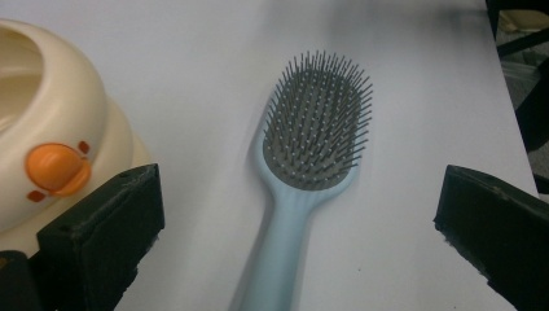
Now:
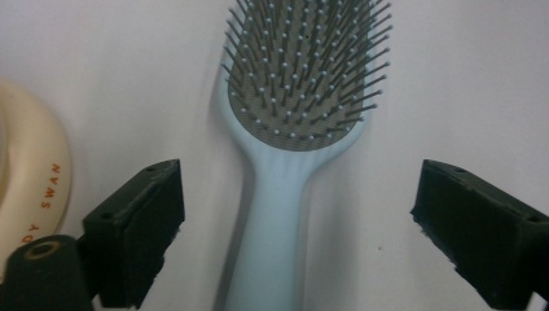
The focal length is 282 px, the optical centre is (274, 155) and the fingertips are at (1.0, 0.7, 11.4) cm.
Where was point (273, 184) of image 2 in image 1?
[286, 212]
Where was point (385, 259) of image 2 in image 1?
[362, 278]
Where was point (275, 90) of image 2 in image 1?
[294, 148]
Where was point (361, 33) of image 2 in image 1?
[352, 120]
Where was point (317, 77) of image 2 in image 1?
[322, 143]
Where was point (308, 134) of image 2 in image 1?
[313, 178]
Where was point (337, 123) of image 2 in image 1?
[333, 174]
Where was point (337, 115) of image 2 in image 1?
[333, 169]
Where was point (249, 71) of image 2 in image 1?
[279, 135]
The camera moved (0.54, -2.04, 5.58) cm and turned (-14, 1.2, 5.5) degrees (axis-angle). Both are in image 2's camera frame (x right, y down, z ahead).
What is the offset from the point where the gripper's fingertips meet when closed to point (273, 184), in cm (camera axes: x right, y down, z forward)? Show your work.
In image 1: (286, 212)
Lens distortion: small
Without the rotation = (286, 212) rotated by (14, -1.2, -5.5) degrees = (282, 141)
Parallax in y = 141 - 184 = -43 px
Pixels from centre = 141 - 155 = -14 px
Depth = (focal length * move down - pixels from centre * move ahead) / parallax = (282 * (-2.04) - (-14) * 5.58) / (-43) = (-575.28 - (-78.12)) / (-43) = -497.16 / (-43) = 11.6 cm
Right of the camera = (x - centre x) * depth / focal length = (273 - 274) * 11.6 / 282 = 0.0 cm
Down from the camera = (y - centre y) * depth / focal length = (184 - 155) * 11.6 / 282 = 1.2 cm
Offset = (right, down, depth) - fingertips = (0.0, 1.2, 11.6) - (1.0, 0.7, 11.4) = (-1.0, 0.5, 0.2) cm
Between the fingers? yes
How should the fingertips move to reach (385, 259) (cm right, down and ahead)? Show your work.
In image 1: (362, 278)
Lens distortion: small
Without the rotation = (362, 278) rotated by (14, -1.2, -5.5) degrees = (357, 194)
Parallax in y = 194 - 259 = -65 px
Pixels from centre = 194 - 155 = 39 px
Depth = (focal length * move down - pixels from centre * move ahead) / parallax = (282 * (-2.04) - 39 * 5.58) / (-65) = (-575.28 - 217.62) / (-65) = -792.9 / (-65) = 12.2 cm
Right of the camera = (x - centre x) * depth / focal length = (385 - 274) * 12.2 / 282 = 4.8 cm
Down from the camera = (y - centre y) * depth / focal length = (259 - 155) * 12.2 / 282 = 4.5 cm
Offset = (right, down, depth) - fingertips = (4.8, 4.5, 12.2) - (1.0, 0.7, 11.4) = (3.8, 3.8, 0.8) cm
Between the fingers? no
